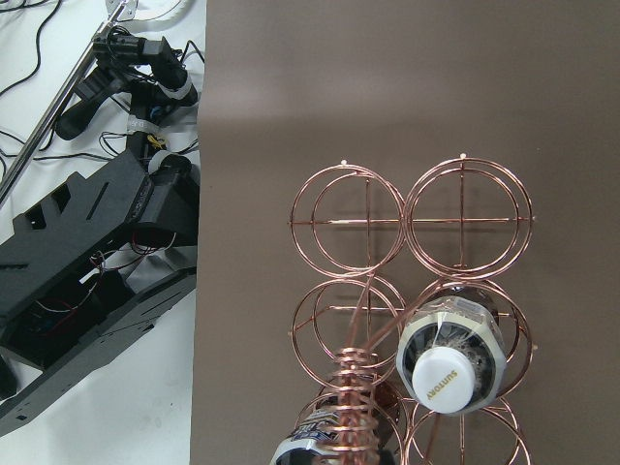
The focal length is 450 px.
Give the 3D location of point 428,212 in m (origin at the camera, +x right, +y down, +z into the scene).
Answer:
(0.116, -0.022, 0.442)

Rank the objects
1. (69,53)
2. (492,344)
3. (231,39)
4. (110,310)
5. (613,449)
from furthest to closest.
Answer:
1. (69,53)
2. (110,310)
3. (231,39)
4. (613,449)
5. (492,344)

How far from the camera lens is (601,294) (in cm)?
40.6

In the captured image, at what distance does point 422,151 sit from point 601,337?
0.235 metres

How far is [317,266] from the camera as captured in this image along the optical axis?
467 millimetres

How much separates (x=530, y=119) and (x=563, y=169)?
0.179 feet

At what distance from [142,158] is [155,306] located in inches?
7.81

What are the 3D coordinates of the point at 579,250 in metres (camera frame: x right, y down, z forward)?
(0.245, 0.014, 0.410)

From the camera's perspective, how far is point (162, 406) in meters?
0.632

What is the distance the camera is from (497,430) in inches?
16.94

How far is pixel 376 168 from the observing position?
45.4 cm

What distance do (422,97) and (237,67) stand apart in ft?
0.657

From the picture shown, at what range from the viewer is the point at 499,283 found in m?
0.427

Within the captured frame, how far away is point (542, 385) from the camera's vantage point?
0.420m

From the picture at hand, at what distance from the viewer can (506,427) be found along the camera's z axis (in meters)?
0.428

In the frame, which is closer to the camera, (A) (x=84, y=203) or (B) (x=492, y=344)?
(B) (x=492, y=344)

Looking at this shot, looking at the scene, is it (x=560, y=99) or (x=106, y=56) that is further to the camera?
(x=106, y=56)

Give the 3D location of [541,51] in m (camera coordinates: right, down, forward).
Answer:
(0.212, -0.169, 0.414)

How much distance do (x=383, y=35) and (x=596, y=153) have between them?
228 mm

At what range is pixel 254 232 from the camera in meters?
0.488

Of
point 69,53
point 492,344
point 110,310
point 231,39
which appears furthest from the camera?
point 69,53

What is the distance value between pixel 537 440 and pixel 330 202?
30.0 centimetres

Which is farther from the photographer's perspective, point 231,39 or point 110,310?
point 110,310
